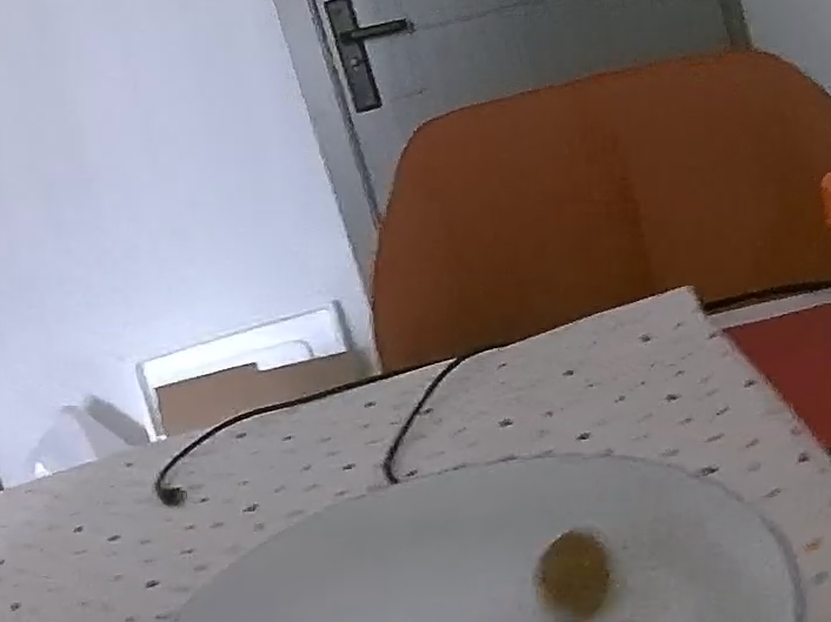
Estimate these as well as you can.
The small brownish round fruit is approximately 26 mm in width.
